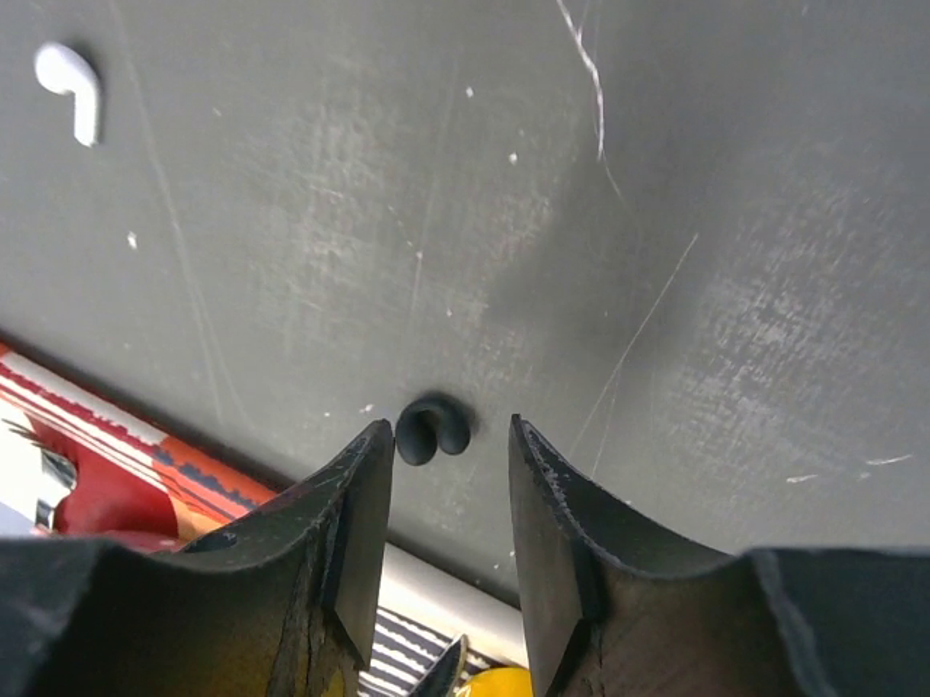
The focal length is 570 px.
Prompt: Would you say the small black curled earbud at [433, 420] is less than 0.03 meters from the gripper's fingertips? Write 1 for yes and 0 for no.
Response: 0

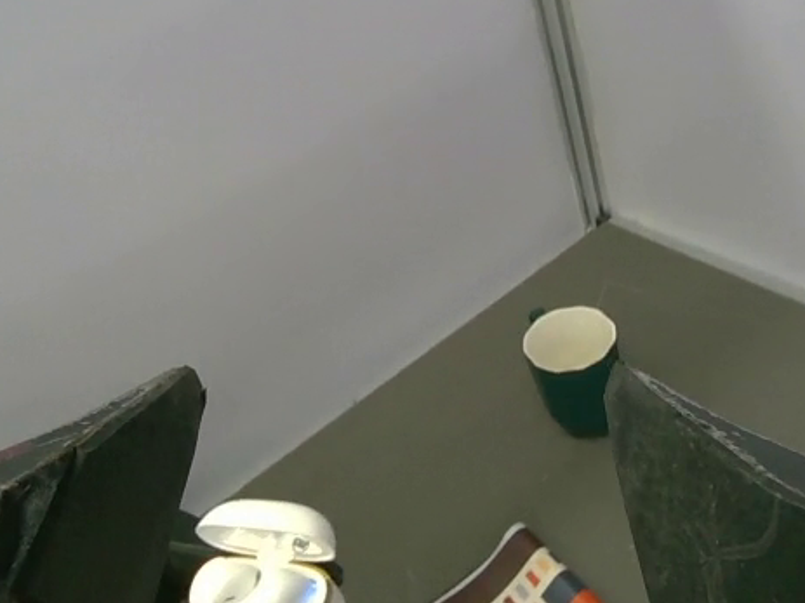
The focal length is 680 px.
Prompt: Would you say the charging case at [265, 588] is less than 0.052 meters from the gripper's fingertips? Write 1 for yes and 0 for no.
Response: 0

